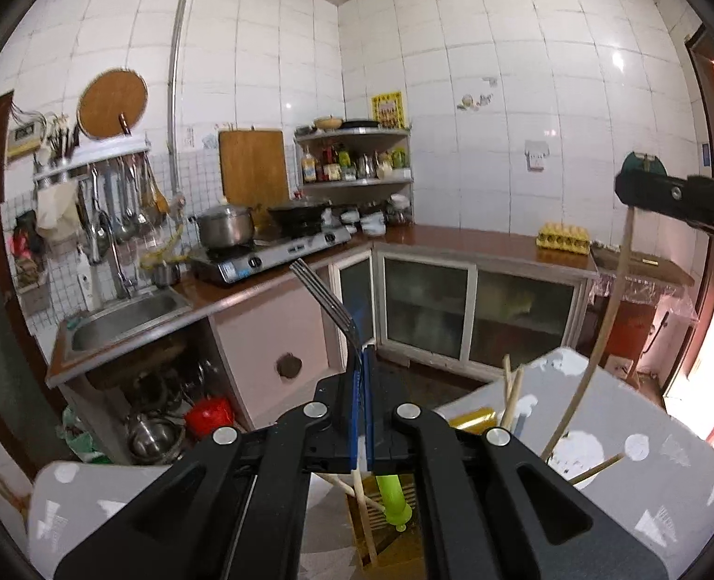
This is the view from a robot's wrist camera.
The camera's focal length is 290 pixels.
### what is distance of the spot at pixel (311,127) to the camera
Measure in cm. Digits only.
159.4

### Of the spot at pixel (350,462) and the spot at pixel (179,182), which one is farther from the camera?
spot at pixel (179,182)

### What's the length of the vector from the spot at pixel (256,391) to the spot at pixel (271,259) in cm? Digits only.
55.2

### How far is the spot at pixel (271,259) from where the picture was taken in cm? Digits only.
109.1

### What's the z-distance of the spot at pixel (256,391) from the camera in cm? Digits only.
110.5

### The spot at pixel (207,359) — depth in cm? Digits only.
101.2

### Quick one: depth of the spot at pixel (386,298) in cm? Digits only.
158.0

